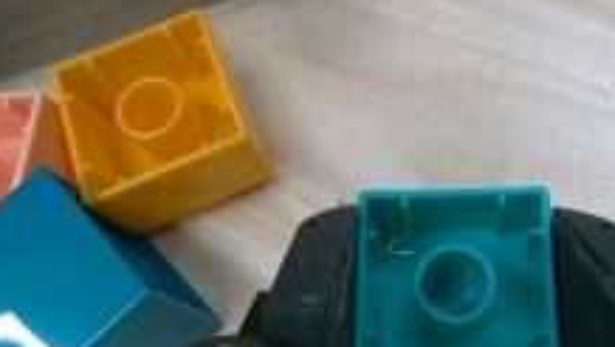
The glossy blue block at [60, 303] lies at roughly 100 mm from the camera.
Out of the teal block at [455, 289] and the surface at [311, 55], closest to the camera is the teal block at [455, 289].
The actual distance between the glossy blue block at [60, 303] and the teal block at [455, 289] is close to 61 mm.
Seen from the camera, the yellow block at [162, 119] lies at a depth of 128 mm.
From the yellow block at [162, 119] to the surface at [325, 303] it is 69 mm.
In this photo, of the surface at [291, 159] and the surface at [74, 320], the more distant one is the surface at [291, 159].
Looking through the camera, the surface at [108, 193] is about 116 mm away.
